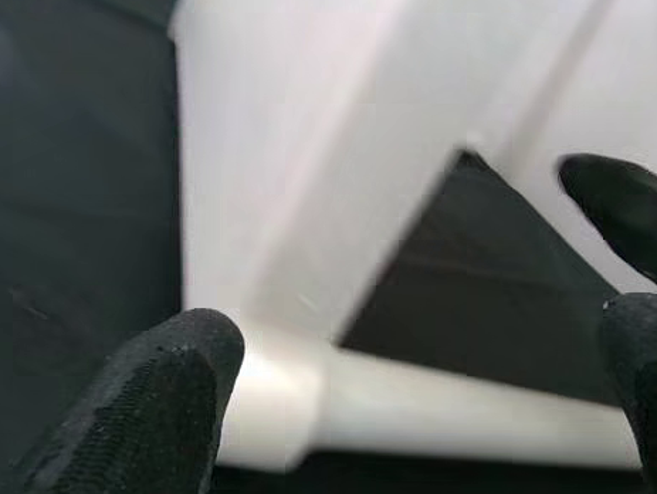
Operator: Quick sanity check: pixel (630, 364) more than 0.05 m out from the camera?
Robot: yep
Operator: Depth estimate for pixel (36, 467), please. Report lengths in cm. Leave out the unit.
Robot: 6.2
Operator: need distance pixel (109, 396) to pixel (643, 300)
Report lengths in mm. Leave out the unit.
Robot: 80
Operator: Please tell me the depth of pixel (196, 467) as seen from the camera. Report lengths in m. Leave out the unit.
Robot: 0.084
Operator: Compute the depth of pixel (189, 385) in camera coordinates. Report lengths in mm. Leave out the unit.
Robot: 80
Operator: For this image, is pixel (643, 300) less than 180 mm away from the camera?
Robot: yep
